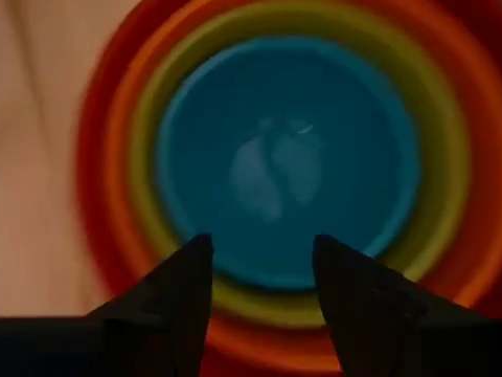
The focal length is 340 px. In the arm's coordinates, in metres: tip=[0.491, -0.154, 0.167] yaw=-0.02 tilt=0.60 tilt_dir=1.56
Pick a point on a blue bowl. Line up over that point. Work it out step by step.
Blue bowl: at (290, 157)
Going straight down, the gripper lands at: (260, 261)
Offset right in the image ≈ 0.020 m
Offset up in the image ≈ 0.062 m
Image right, in the arm's axes = (cos(yaw), sin(yaw)) = (cos(-0.02), sin(-0.02)) = (1.000, -0.020)
Image up, in the arm's axes = (-sin(yaw), cos(yaw)) = (0.020, 1.000)
Move = offset right * image right + offset up * image up = 0.020 * (1.000, -0.020) + 0.062 * (0.020, 1.000) = (0.021, 0.062) m
New position = tip + move = (0.491, -0.154) + (0.021, 0.062) = (0.512, -0.092) m
Distance to move = sqrt(0.021^2 + 0.062^2) = 0.065 m
Lined up before moving (within 0.02 m)? 0.065 >= 0.02, so no
